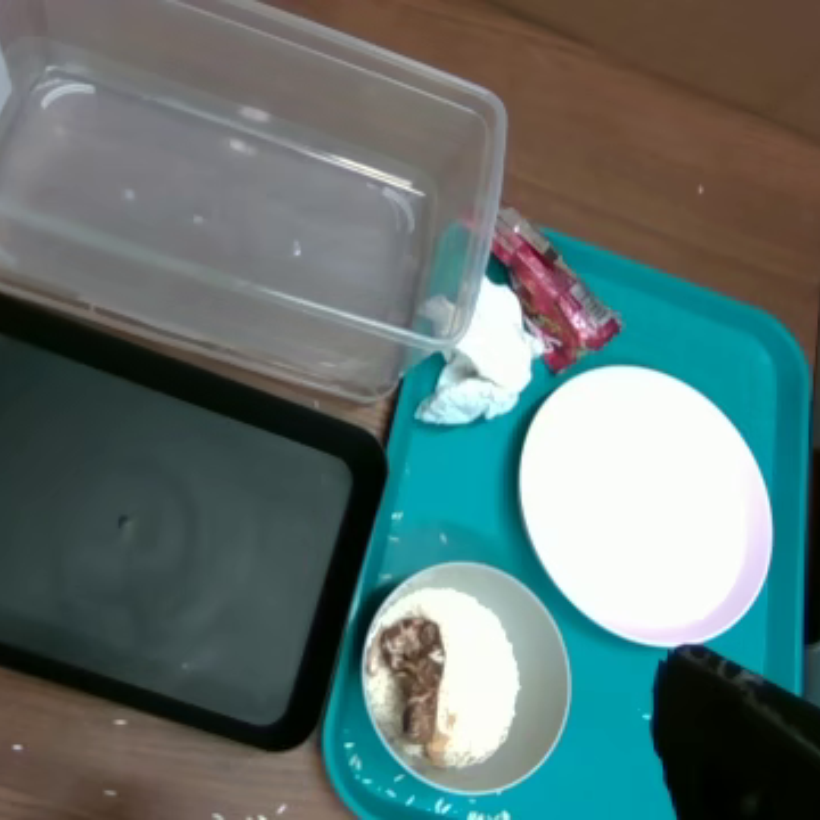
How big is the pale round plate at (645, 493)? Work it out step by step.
True span ≈ 18.7 cm
Opposite edges: (581, 377), (710, 636)
Apparent span = sqrt((710 - 581)^2 + (636 - 377)^2) = 289 px
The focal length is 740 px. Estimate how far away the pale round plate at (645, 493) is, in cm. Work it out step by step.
Depth = focal length * true span / apparent span = 740 * 18.7 / 289 = 47.9 cm
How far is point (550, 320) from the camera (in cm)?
50.8
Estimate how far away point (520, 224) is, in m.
0.518
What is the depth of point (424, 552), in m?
0.463
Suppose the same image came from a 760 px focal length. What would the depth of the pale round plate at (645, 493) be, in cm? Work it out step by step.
Depth = focal length * true span / apparent span = 760 * 18.7 / 289 = 49.2 cm
